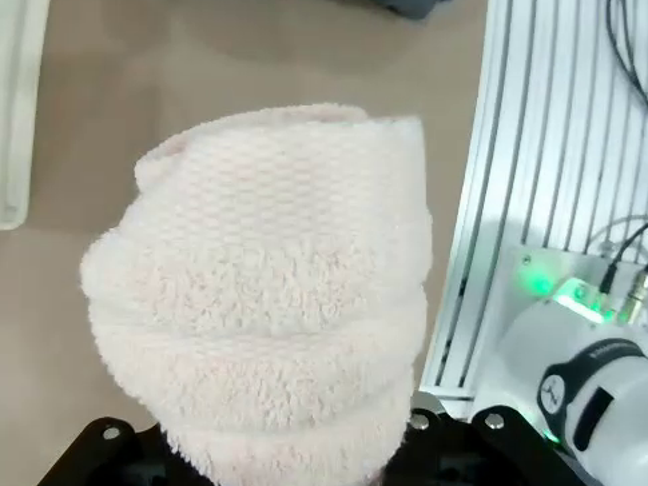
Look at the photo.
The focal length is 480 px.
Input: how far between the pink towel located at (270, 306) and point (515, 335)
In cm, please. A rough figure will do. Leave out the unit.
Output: 49
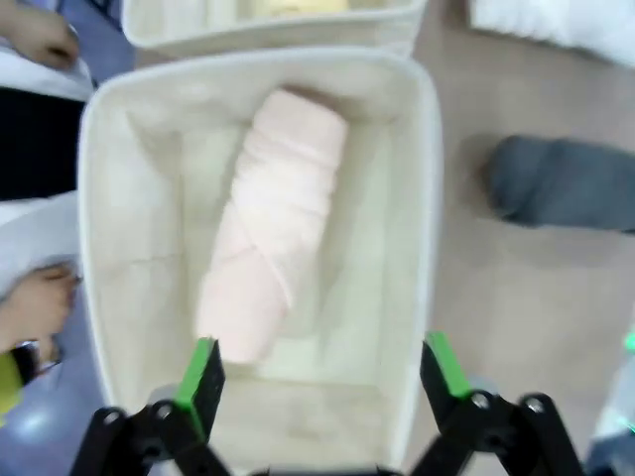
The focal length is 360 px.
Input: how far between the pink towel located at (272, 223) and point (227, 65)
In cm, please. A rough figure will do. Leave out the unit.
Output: 12
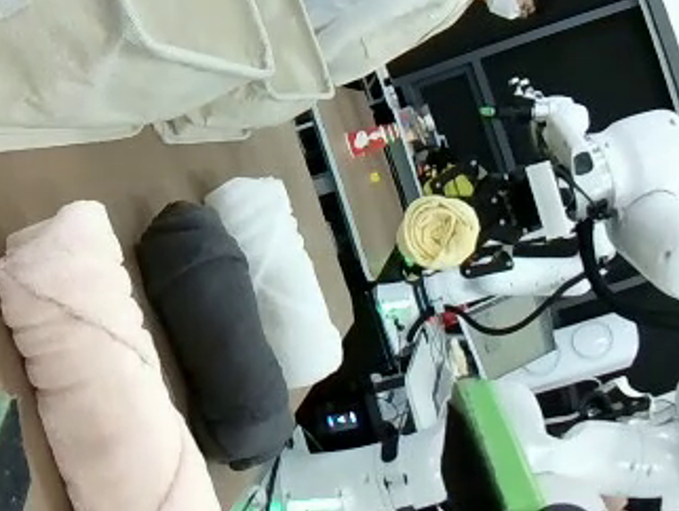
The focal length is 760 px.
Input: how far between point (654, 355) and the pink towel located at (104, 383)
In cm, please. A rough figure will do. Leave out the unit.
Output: 468
